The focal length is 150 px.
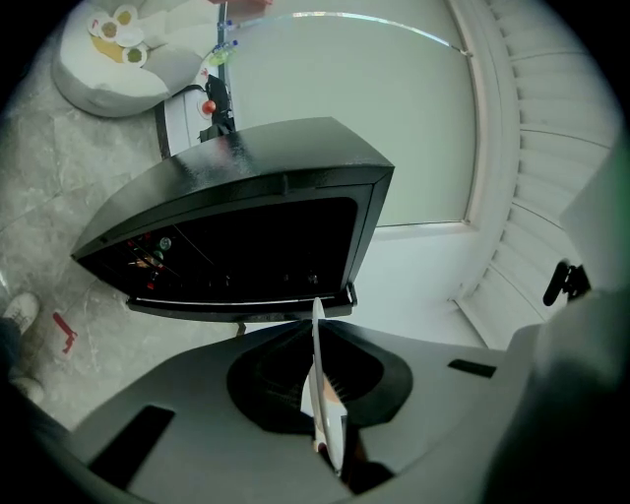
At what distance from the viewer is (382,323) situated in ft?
4.735

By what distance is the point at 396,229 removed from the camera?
1.093 m

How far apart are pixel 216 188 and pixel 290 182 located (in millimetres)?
75

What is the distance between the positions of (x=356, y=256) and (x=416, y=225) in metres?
1.195

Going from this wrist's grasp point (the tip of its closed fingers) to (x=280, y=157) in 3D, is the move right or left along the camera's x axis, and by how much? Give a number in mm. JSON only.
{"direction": "left", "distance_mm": 45}

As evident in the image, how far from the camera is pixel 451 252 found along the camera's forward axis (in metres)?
1.070

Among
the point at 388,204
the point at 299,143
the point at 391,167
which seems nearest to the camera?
the point at 391,167

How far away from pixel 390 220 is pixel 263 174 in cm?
119.5

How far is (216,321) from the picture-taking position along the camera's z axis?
391 mm

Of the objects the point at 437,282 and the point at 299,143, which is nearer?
the point at 299,143

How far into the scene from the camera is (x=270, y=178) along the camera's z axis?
123 mm

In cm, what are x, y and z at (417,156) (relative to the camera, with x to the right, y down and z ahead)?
(74.8, -68.3, 84.6)

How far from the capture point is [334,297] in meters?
0.396

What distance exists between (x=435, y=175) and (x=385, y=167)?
1294mm

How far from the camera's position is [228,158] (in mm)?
164

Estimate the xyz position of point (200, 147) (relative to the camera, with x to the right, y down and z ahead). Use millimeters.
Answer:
(-278, -250, 265)

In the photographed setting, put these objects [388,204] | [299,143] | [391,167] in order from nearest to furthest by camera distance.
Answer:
[391,167], [299,143], [388,204]

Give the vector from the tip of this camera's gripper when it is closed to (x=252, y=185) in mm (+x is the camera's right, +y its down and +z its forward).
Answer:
(-66, -113, 17)

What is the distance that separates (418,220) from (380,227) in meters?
0.370

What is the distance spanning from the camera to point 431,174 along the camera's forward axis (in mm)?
910

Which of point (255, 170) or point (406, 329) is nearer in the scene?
point (255, 170)

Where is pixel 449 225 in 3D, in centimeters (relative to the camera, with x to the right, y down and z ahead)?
(123.2, -21.9, 108.0)

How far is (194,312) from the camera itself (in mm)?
376

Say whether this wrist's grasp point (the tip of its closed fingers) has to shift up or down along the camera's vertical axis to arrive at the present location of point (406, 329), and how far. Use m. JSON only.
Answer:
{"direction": "down", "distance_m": 0.801}

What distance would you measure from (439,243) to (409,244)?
32.0 cm

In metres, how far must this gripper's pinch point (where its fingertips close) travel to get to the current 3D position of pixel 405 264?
1.243

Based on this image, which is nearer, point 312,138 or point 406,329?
point 312,138
